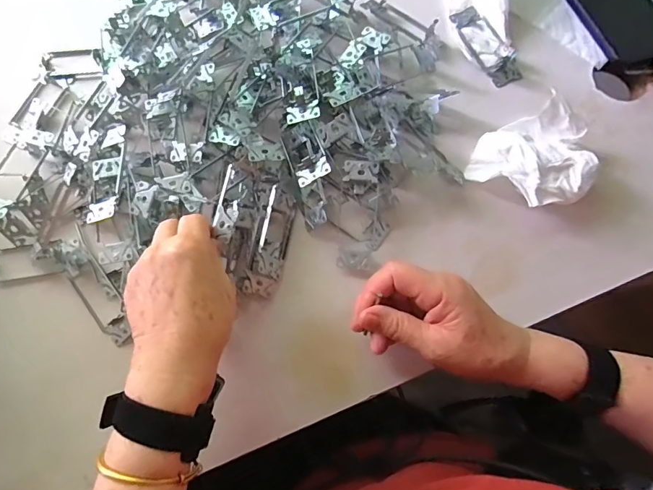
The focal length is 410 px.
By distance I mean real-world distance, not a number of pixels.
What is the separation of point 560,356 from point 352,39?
36.1cm

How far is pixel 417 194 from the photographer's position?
42.7 cm

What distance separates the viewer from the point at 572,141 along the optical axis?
0.435 metres

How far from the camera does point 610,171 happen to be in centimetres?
44.8

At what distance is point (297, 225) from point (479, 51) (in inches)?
11.36

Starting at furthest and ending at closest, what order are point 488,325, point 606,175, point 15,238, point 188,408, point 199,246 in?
point 606,175
point 15,238
point 488,325
point 199,246
point 188,408

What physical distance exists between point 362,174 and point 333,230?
0.062m

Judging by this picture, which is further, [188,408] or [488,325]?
[488,325]

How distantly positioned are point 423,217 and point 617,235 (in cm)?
19.2

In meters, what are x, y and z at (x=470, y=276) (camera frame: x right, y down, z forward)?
(0.135, 0.030, 0.418)

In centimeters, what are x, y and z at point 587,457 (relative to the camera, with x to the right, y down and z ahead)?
(21.4, 17.7, 37.9)

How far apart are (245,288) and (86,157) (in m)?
0.222

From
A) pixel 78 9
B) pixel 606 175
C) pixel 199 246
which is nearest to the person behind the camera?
pixel 199 246

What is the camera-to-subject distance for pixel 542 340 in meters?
0.349

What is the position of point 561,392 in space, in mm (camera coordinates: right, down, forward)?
(171, 109, 332)

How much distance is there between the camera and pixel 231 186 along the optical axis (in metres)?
0.394

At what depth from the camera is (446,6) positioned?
1.628 ft

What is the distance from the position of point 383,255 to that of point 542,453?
218mm

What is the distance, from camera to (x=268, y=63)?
423 mm

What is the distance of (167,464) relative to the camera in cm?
24.1

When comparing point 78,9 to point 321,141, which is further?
point 78,9

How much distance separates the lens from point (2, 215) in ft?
1.194

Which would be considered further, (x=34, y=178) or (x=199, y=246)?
(x=34, y=178)
